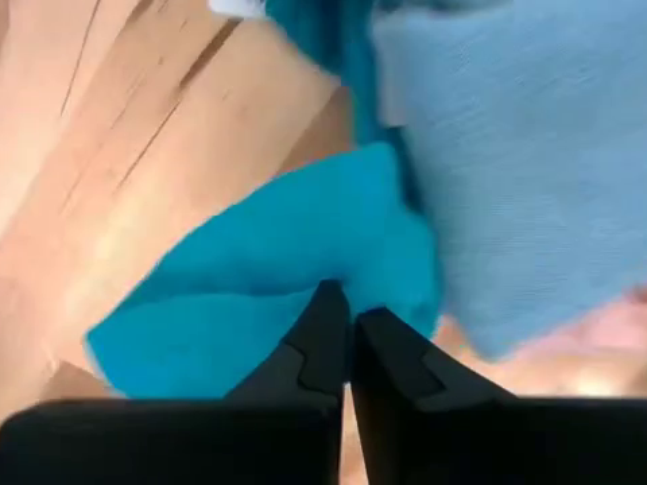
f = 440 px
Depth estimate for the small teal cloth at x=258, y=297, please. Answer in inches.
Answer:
Approx. 4.4 inches
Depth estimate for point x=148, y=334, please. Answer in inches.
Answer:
Approx. 4.5 inches
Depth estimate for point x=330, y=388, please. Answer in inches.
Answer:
Approx. 2.4 inches
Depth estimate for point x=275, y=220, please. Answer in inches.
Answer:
Approx. 4.4 inches
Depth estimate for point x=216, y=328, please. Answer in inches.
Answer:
Approx. 4.5 inches
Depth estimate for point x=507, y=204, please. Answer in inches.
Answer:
Approx. 5.8 inches
